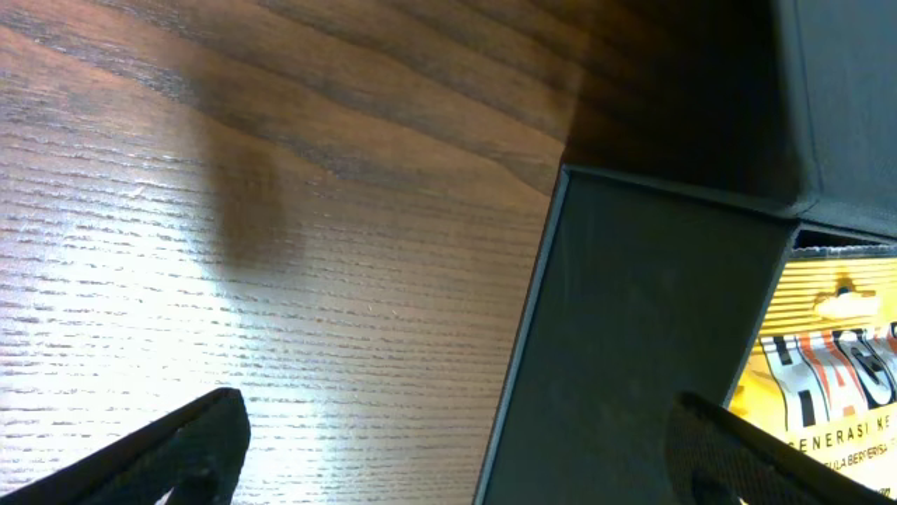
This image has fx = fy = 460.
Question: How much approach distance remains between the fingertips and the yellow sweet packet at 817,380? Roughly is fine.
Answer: Around 3 cm

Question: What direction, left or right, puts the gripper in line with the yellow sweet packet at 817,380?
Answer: Right

